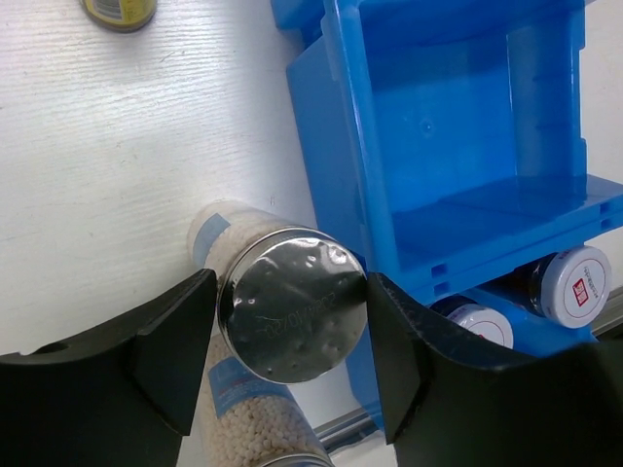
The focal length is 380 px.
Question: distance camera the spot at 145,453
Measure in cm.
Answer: 8.7 cm

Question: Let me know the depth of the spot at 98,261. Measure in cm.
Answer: 25.0 cm

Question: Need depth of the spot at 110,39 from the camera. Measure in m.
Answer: 0.231 m

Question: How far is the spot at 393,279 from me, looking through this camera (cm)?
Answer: 19.9 cm

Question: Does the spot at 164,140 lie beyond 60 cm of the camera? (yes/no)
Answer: no

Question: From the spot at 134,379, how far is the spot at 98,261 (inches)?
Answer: 7.8 in

